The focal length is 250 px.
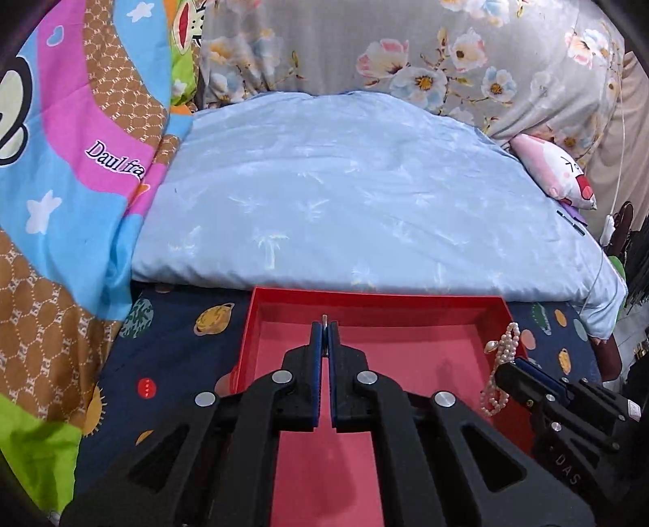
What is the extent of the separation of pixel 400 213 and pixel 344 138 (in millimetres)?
297

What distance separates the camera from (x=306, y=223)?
0.906 ft

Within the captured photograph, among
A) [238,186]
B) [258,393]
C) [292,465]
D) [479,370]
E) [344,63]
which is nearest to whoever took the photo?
[258,393]

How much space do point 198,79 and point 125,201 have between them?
648 millimetres

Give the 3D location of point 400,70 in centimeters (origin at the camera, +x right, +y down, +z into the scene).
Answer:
(27.5, -69.9, 67.2)

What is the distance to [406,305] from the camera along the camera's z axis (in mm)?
211

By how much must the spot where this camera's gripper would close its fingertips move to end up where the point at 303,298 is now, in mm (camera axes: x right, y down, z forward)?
(-17, -7, 68)

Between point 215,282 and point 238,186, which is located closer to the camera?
point 215,282

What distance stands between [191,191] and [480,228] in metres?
0.420

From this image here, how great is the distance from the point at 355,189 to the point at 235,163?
0.192 meters

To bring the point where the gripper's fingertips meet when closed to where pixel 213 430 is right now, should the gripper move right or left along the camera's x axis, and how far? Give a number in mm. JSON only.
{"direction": "left", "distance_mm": 32}

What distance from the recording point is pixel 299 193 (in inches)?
12.47

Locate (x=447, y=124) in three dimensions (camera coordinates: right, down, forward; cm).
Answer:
(47.1, -53.2, 76.6)

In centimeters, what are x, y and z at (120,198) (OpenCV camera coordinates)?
(-24.4, -7.7, 21.7)

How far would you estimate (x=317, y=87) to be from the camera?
2.493 ft

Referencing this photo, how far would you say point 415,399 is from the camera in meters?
0.072

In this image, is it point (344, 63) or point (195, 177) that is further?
point (344, 63)

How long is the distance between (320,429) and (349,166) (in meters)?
0.380

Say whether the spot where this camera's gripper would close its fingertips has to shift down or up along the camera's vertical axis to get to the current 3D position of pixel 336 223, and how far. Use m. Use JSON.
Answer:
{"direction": "up", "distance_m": 0.080}

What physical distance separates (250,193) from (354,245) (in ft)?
0.490

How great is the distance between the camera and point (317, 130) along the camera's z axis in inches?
21.04

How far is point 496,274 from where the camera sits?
0.257 meters

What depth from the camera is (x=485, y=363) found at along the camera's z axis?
0.208 m

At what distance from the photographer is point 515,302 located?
273 millimetres

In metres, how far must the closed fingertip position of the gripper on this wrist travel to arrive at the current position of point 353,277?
0.105

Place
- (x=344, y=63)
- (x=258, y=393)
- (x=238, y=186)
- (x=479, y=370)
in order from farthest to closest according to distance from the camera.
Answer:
(x=344, y=63) > (x=238, y=186) > (x=479, y=370) > (x=258, y=393)

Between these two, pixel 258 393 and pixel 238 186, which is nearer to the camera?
pixel 258 393
